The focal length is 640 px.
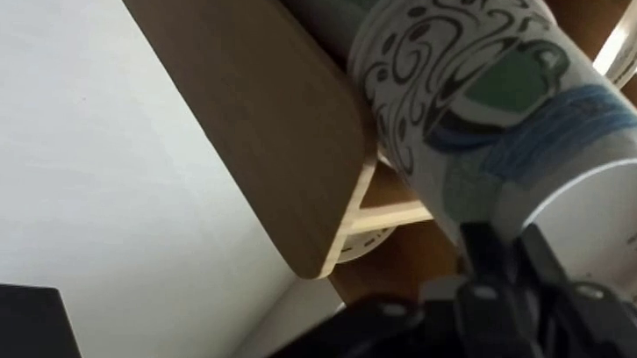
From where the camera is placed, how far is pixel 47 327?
81.4 cm

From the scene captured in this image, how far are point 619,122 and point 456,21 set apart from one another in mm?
59

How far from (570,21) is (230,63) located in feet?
0.523

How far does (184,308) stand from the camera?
3.428 ft

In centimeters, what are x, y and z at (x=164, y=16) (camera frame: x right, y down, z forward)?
(-8.8, -9.4, 38.8)

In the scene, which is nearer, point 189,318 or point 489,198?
point 489,198

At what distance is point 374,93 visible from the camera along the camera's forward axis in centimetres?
22.0

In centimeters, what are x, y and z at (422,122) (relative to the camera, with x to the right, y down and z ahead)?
(3.2, -1.7, 19.3)

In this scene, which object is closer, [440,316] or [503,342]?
[503,342]

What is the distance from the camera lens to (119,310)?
3.179 ft

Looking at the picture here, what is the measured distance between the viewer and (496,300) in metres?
0.122

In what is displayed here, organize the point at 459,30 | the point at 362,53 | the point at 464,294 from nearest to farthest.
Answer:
the point at 464,294 → the point at 459,30 → the point at 362,53

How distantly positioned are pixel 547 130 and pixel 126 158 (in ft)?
2.234

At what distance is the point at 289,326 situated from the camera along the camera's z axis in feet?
3.762

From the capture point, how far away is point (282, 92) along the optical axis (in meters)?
0.279

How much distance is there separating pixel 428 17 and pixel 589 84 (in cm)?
5.5

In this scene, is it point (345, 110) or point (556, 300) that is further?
point (345, 110)

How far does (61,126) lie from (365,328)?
26.30 inches

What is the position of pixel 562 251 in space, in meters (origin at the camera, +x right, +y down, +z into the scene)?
(0.078, 0.023, 0.197)

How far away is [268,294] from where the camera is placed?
3.752ft

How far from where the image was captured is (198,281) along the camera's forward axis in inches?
40.03

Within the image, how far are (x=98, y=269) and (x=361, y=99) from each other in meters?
0.742

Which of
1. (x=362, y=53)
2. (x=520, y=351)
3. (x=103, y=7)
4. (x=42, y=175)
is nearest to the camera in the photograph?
(x=520, y=351)
